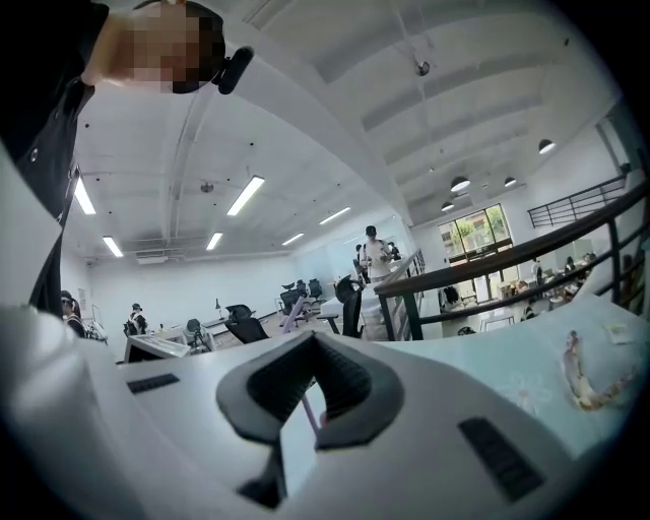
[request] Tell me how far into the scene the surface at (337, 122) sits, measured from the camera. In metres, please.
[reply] 0.896
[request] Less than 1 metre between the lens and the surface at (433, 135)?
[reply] No
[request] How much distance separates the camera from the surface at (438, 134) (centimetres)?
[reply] 255.3
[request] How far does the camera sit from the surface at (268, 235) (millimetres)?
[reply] 6264
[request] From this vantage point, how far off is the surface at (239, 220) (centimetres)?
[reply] 455.1
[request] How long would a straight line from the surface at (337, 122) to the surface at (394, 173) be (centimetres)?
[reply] 405.8
